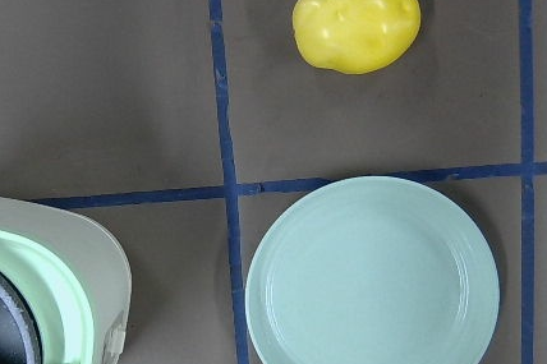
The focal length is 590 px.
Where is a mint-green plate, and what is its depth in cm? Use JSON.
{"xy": [372, 284], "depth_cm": 49.0}
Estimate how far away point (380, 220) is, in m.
0.480
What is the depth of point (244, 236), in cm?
49.8
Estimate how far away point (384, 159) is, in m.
0.482
